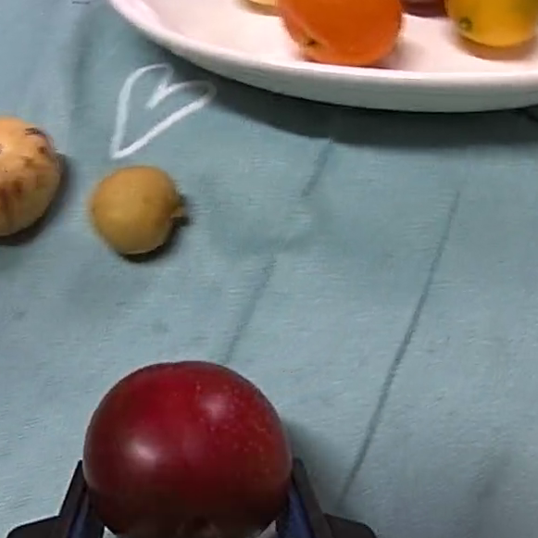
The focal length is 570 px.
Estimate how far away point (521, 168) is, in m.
0.155
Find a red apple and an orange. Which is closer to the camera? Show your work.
Red apple: at (188, 461), depth ≈ 9.9 cm
Orange: at (342, 9), depth ≈ 15.7 cm
Compare the depths: 9.9 < 15.7
Closer: red apple
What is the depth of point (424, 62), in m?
0.180
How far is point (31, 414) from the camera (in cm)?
16.0
